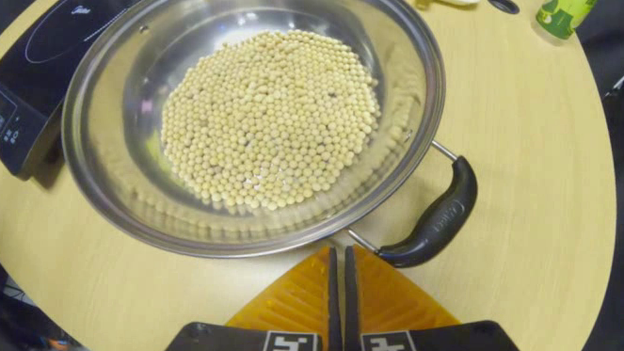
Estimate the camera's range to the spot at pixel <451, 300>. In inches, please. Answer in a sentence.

The camera sees the spot at pixel <451, 300> at a depth of 7.5 inches.

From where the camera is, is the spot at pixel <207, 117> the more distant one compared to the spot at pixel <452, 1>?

nope

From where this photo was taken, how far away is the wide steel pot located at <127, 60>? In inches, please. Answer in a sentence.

Measured from the camera, the wide steel pot located at <127, 60> is 8.2 inches away.

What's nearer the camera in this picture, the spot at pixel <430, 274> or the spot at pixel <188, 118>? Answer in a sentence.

Weighing the spot at pixel <430, 274> against the spot at pixel <188, 118> for camera distance, the nearer is the spot at pixel <430, 274>.

